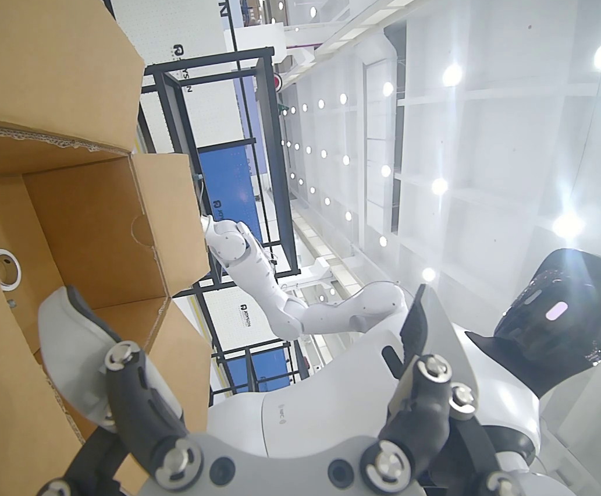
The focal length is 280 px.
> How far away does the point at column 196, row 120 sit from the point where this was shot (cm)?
272.6
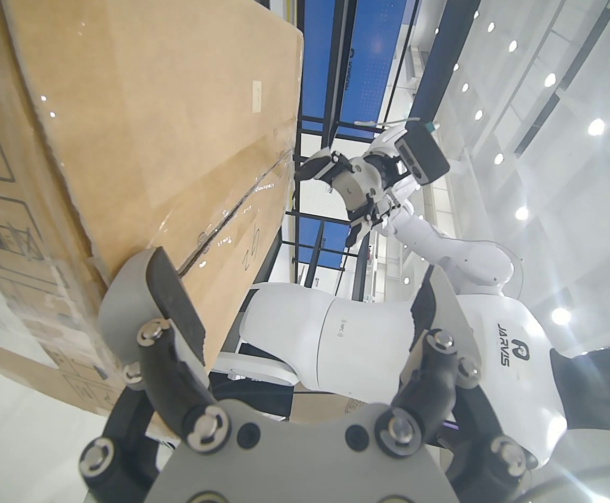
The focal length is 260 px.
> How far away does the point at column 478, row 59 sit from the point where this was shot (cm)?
485.7
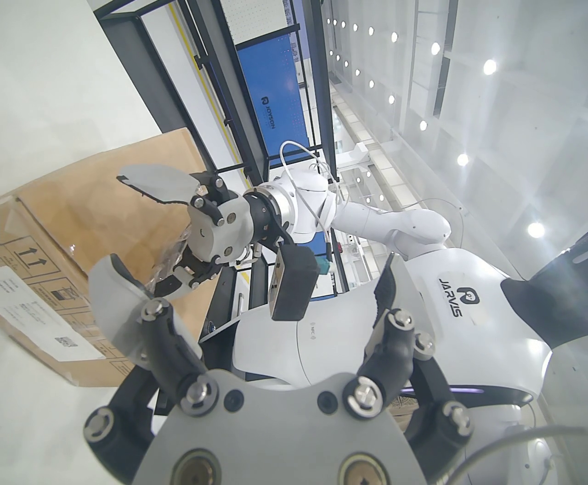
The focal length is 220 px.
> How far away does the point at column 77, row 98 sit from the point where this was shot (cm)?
34.1
